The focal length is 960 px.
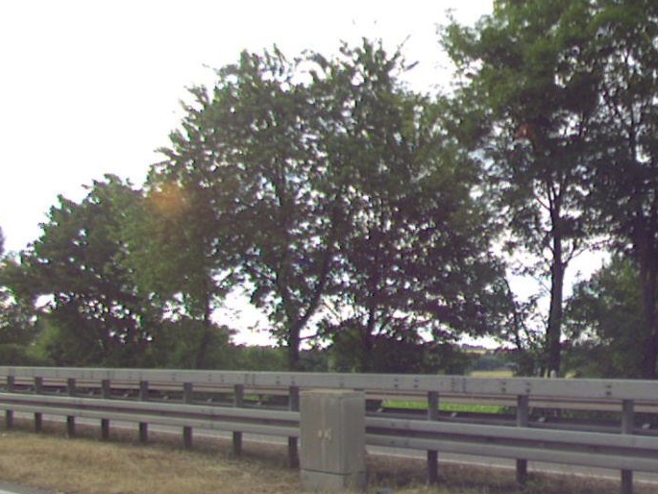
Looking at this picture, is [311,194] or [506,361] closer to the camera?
[506,361]

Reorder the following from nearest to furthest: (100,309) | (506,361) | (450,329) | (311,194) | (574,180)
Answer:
(574,180), (506,361), (311,194), (450,329), (100,309)

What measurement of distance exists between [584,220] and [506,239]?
3.47 metres

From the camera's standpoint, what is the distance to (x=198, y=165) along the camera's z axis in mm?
31521

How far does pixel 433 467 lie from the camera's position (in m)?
11.9

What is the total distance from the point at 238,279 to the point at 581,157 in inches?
758

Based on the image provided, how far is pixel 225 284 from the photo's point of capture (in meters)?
37.3

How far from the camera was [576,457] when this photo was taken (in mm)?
8534

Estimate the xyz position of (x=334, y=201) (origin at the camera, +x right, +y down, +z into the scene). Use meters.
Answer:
(0.27, -1.39, 30.84)

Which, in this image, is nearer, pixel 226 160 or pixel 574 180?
pixel 574 180

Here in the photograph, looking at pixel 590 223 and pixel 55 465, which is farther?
pixel 590 223

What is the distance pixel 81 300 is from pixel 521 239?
26.9 meters

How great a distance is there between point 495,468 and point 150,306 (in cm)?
3211

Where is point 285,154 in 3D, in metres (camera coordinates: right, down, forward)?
(-1.18, -2.69, 29.92)

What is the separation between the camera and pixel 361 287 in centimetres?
3286

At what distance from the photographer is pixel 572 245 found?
26.2 m

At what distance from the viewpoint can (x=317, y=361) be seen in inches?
1519

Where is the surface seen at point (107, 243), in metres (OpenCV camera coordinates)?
(-7.89, -0.03, 37.14)

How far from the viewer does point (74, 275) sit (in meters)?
46.4

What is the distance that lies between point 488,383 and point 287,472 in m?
3.85

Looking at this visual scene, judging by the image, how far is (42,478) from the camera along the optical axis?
11475 mm

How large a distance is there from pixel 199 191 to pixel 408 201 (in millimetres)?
6595

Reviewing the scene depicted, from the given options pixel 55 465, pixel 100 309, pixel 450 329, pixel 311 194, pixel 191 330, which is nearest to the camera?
pixel 55 465
